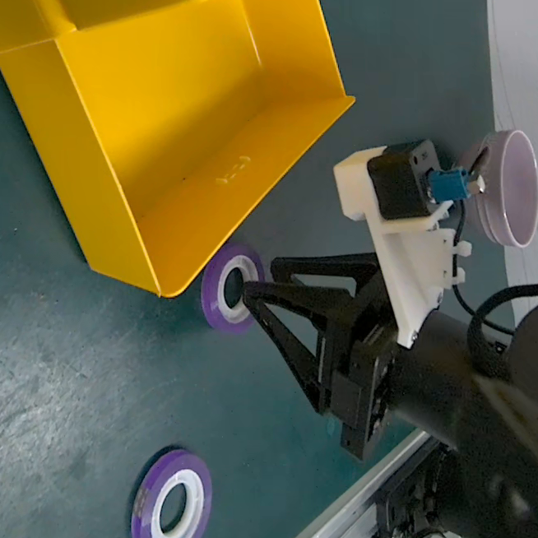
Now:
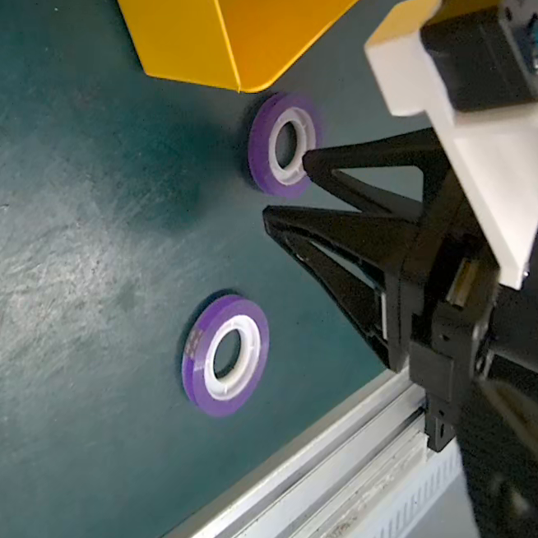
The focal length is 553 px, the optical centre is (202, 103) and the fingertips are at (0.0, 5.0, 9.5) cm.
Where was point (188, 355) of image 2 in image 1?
[136, 513]
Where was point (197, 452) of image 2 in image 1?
out of view
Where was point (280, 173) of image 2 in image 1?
[229, 312]
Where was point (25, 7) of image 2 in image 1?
out of view
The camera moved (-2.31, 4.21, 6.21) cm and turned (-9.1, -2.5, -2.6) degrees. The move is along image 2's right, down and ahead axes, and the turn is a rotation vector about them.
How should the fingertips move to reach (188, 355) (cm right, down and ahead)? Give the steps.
Match in image 1: (136, 513)
Lens distortion: small
With the camera's turn undone = (136, 513) rotated by (9.1, 2.5, 2.6) degrees = (151, 386)
Parallax in x = 151 - 188 = -37 px
Pixels from centre = 151 - 202 = -51 px
Depth = (focal length · move right - pixels from centre · move ahead) / parallax = (553 · (-2.31) - (-51) · 6.21) / (-37) = (-1277.43 - (-316.71)) / (-37) = -960.72 / (-37) = 26.0 cm
Right of the camera ≈ -0.7 cm
Down from the camera ≈ 11.1 cm
Offset = (right, down, depth) - fingertips = (-0.7, 11.1, 26.0) - (0.0, 5.0, 9.5) = (-0.7, 6.1, 16.5) cm
If I closed now, would that point be between the fingertips? no
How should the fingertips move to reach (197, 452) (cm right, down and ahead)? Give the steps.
Match in image 1: out of view, so can't triangulate
Depth ≈ 27.2 cm
Right of the camera ≈ -0.3 cm
Down from the camera ≈ 16.1 cm
Offset = (right, down, depth) - fingertips = (-0.3, 16.1, 27.2) - (0.0, 5.0, 9.5) = (-0.3, 11.1, 17.7) cm
If I closed now, would that point be between the fingertips? no
